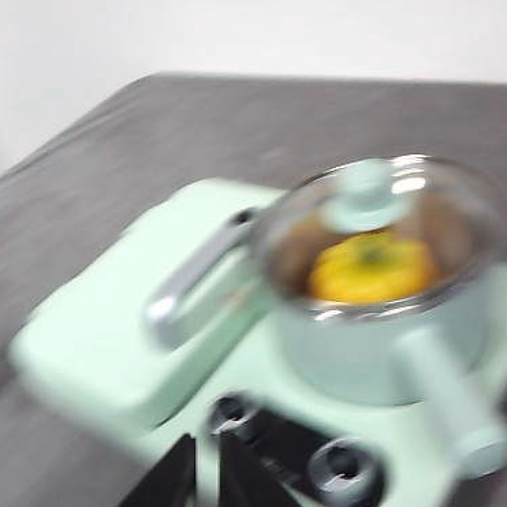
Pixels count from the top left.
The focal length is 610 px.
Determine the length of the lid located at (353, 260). 15.1 cm
